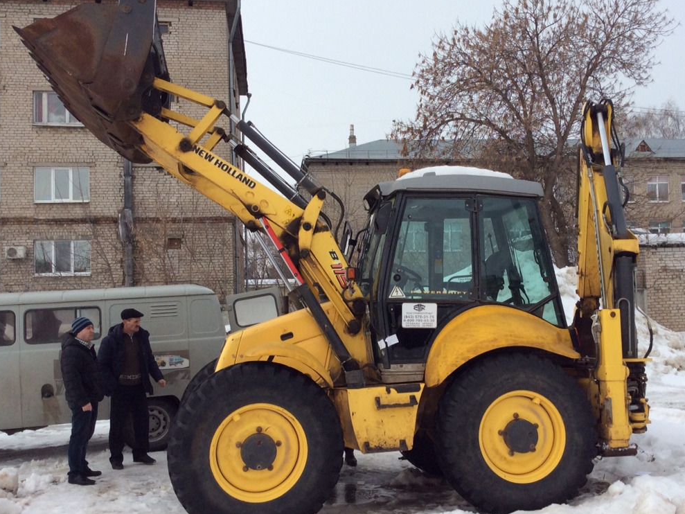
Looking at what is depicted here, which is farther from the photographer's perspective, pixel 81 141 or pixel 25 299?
pixel 81 141

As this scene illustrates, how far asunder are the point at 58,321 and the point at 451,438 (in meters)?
5.88

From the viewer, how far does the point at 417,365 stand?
5591 mm

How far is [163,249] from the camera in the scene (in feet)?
73.4

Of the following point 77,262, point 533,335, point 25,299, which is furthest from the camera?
point 77,262

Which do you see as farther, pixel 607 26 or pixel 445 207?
pixel 607 26

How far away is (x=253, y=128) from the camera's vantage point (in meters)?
6.09

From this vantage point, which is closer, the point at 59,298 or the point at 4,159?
the point at 59,298

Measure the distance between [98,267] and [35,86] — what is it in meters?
6.80

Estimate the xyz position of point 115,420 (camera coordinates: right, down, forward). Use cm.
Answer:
(-249, 180, 801)

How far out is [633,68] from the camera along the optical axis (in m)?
21.0

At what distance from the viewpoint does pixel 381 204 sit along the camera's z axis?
5.93m

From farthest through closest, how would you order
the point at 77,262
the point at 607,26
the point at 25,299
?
the point at 77,262 → the point at 607,26 → the point at 25,299

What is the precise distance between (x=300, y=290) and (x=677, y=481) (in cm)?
337

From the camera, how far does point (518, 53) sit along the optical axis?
69.6 feet

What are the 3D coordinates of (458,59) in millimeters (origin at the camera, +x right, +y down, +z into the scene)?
(3542, -5992, 21713)

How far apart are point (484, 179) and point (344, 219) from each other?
140cm

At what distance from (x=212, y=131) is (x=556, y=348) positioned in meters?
3.32

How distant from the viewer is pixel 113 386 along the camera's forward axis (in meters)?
7.89

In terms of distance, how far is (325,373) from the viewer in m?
5.64

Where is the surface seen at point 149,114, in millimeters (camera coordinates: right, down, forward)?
(-1551, -1149, 5894)

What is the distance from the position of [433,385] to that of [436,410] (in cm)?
46

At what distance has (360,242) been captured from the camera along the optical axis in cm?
647
